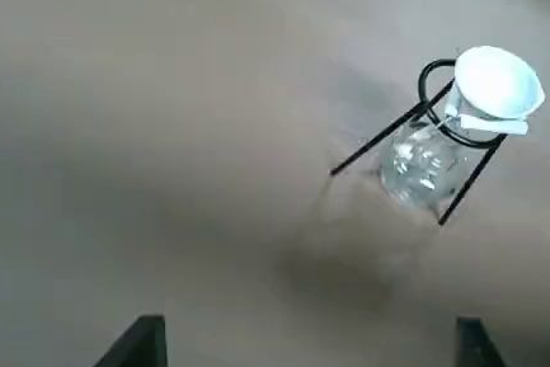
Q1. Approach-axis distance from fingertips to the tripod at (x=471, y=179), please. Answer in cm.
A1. 26.8

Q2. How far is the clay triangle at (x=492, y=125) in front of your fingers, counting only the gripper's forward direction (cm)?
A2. 21.5

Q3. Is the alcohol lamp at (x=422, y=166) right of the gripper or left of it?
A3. right

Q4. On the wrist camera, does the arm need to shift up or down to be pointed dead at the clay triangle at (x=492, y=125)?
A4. up

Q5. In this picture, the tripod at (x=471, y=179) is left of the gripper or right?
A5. right

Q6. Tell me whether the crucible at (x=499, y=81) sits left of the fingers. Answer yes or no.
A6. no

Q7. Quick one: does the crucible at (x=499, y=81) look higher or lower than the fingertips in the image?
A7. higher

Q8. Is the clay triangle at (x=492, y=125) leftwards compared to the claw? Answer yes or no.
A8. no

